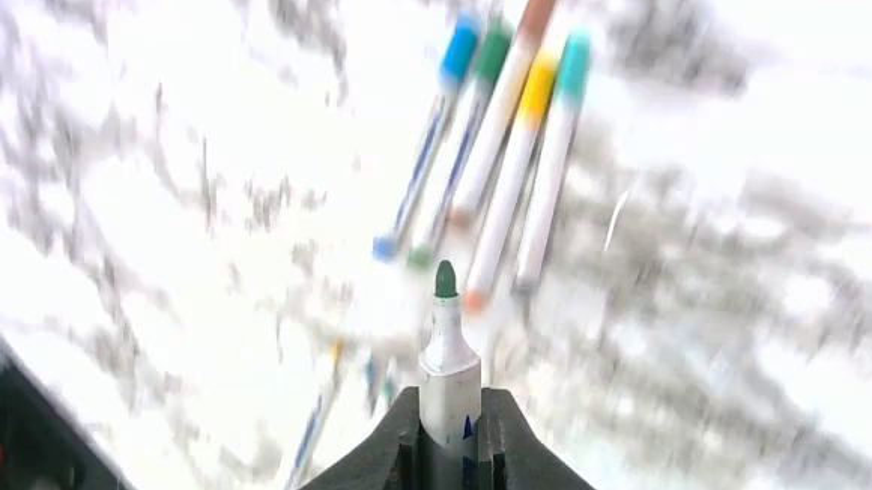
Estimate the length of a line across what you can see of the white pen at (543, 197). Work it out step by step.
Real span: about 12.4 cm
Opposite edges: (521, 291), (582, 33)
Apparent span = sqrt((582 - 521)^2 + (291 - 33)^2) = 265 px
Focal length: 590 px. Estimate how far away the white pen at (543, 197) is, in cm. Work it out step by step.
Depth = focal length * real span / apparent span = 590 * 12.4 / 265 = 27.6 cm
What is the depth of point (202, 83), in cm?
35.3
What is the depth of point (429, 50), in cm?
30.3
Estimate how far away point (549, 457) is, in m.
0.097
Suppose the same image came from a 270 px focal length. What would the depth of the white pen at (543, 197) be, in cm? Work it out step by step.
Depth = focal length * real span / apparent span = 270 * 12.4 / 265 = 12.6 cm
